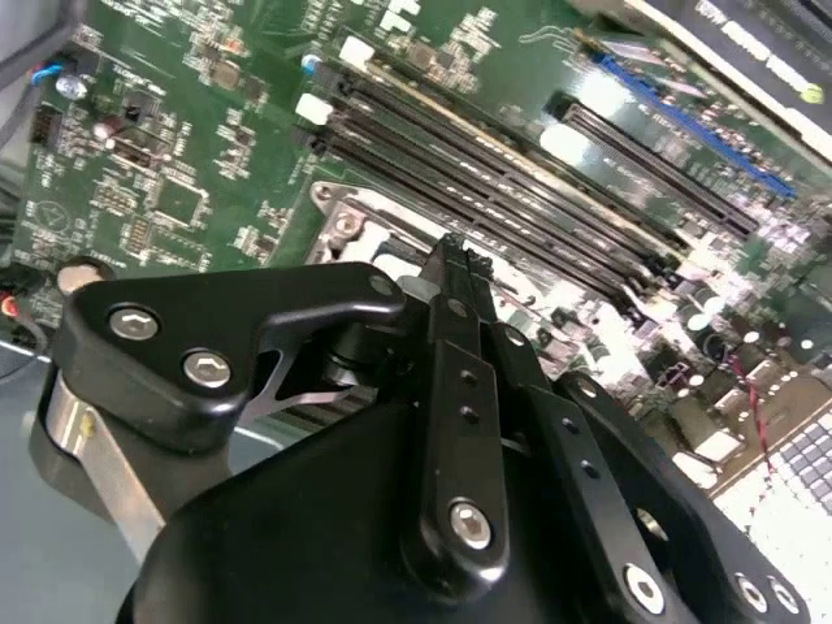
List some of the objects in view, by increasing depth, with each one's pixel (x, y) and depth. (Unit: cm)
1. black graphics card: [778, 52], 10.6 cm
2. green motherboard: [599, 160], 18.5 cm

